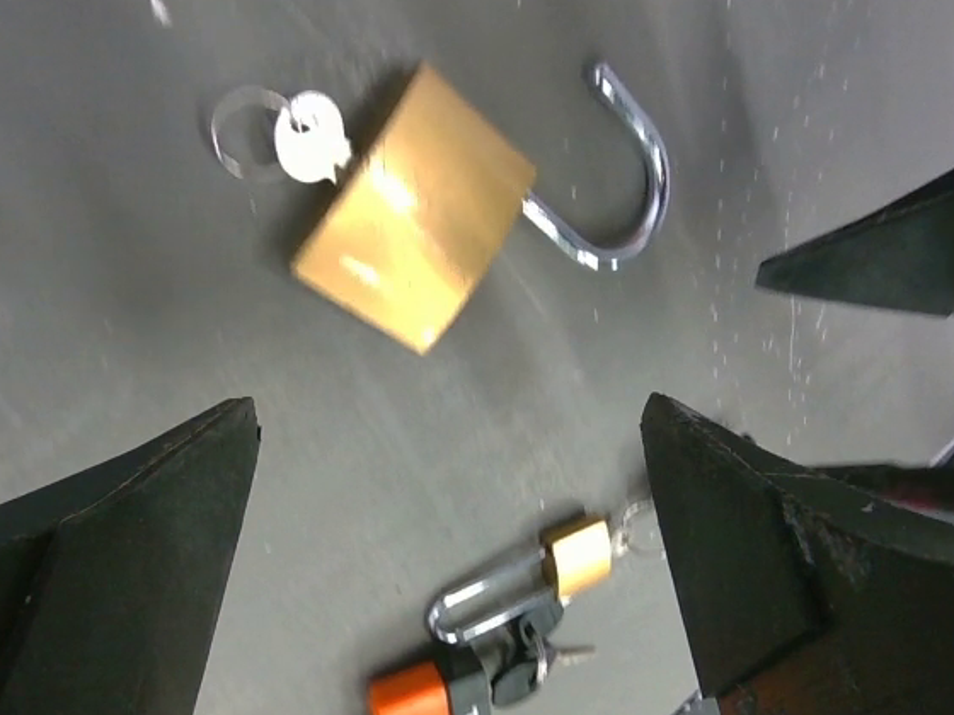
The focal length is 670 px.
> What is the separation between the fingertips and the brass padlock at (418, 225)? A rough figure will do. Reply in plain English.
approx 60mm
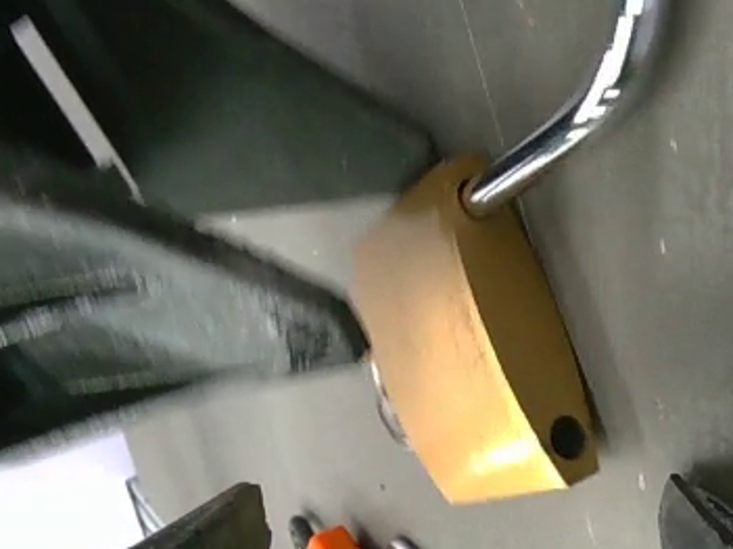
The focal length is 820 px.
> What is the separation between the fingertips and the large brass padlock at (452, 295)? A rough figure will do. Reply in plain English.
approx 38mm
